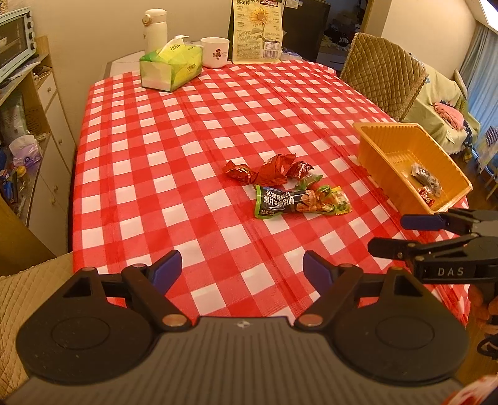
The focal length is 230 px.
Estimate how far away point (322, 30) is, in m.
1.014
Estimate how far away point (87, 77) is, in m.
0.988
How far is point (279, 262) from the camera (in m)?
0.252
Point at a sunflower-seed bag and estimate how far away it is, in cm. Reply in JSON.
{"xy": [256, 38], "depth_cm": 62.6}
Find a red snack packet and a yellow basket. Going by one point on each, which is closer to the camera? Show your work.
Red snack packet: at (241, 172), depth: about 31.1 cm
Yellow basket: at (389, 148), depth: about 42.8 cm
Comparison: 31.1 < 42.8
Closer: red snack packet
